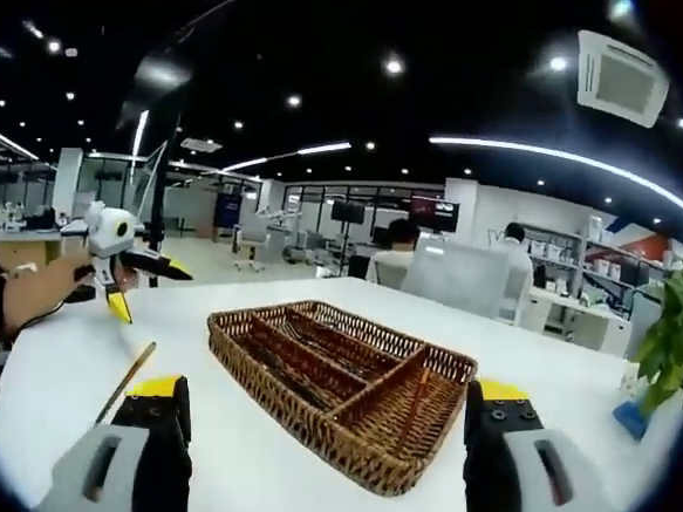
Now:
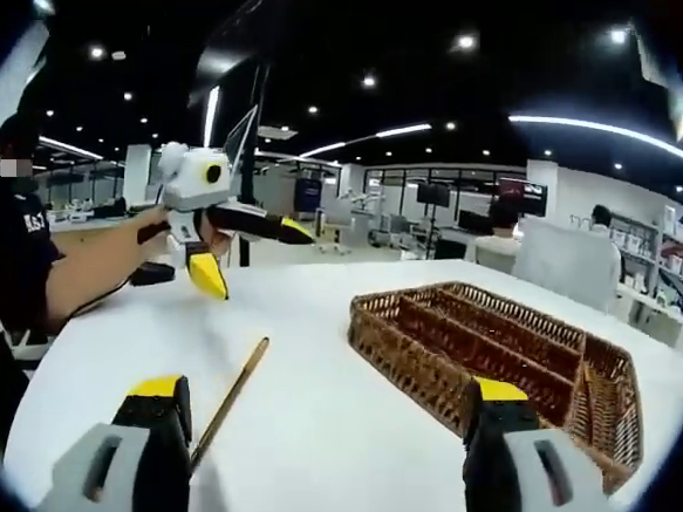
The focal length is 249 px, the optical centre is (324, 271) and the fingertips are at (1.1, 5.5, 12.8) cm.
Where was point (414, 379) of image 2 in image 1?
[253, 383]
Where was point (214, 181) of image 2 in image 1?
[123, 234]
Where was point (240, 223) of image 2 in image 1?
[142, 263]
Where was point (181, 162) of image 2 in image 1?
[99, 219]
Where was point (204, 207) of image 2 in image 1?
[117, 253]
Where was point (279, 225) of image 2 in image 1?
[167, 266]
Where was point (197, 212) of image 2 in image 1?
[112, 257]
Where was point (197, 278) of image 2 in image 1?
[112, 308]
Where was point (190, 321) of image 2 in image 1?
[109, 332]
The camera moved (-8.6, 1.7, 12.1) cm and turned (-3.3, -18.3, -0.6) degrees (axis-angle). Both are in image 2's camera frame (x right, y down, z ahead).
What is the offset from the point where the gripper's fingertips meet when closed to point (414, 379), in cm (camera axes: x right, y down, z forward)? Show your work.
Match in image 1: (253, 383)
Lens distortion: too large to triangulate
Depth ≈ 18.9 cm
Right of the camera ≈ 7.7 cm
Down from the camera ≈ 9.2 cm
Offset = (right, down, depth) − fingertips = (7.7, 9.2, 18.9) − (1.1, 5.5, 12.8) = (6.6, 3.7, 6.1) cm
Would the fingertips close on that exact spot? no
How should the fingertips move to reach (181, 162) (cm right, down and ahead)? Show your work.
Match in image 1: (99, 219)
Lens distortion: large, but it has little effect on this depth
Without the rotation = (99, 219) rotated by (3.3, 18.3, 0.6) degrees = (213, 214)
Shift in y = 214 − 162 = 52 px
Pixels from centre = 214 − 271 = -57 px
Depth = (focal length × move down − pixels from centre × move ahead) ÷ shift = (249 × 1.7 − (-57) × 12.1) ÷ 52 = (423.3 − (-689.7)) ÷ 52 = 1113 ÷ 52 = 21.4 cm
Right of the camera ≈ -15.3 cm
Down from the camera ≈ -11.7 cm
Offset = (right, down, depth) − fingertips = (-15.3, -11.7, 21.4) − (1.1, 5.5, 12.8) = (-16.4, -17.2, 8.6) cm
Would the fingertips close on that exact spot? no
